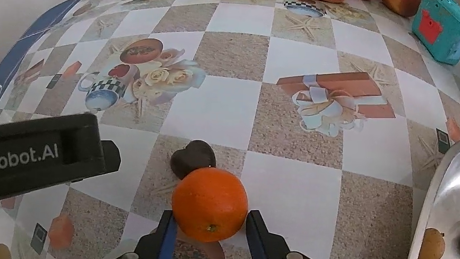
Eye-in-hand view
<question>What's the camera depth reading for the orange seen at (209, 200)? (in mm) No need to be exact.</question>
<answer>101</answer>
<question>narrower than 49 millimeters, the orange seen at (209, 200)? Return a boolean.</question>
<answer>true</answer>
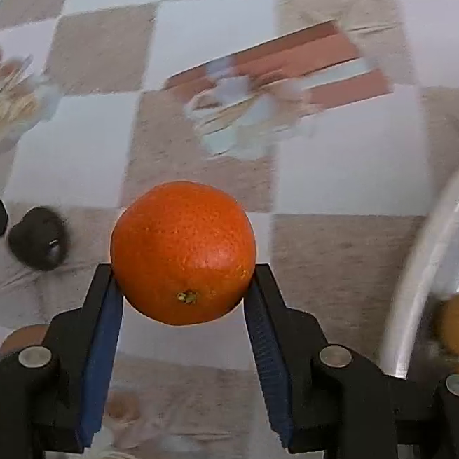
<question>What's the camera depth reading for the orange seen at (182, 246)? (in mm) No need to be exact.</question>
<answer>99</answer>
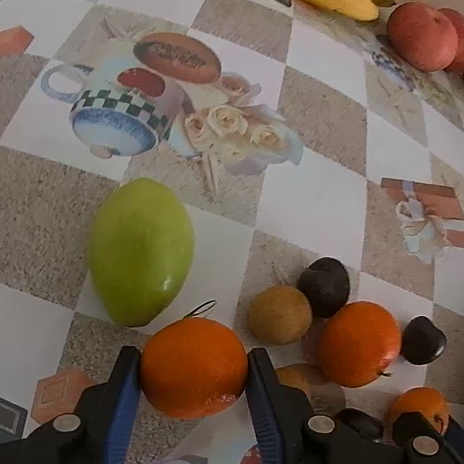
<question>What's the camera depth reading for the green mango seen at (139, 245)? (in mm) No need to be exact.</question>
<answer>117</answer>
